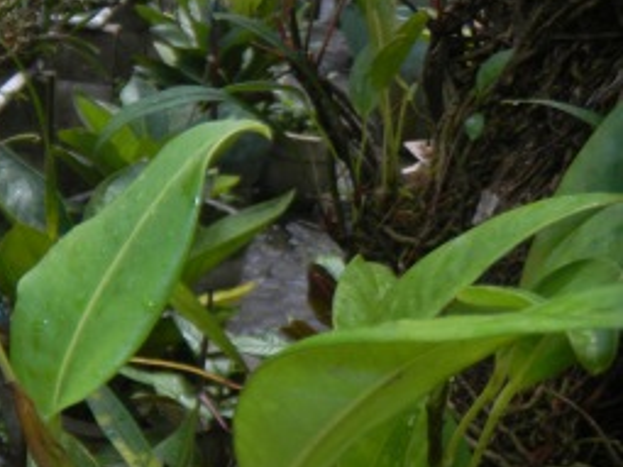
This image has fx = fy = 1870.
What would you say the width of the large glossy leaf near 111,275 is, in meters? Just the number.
0.077
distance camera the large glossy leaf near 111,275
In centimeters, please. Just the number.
118.2
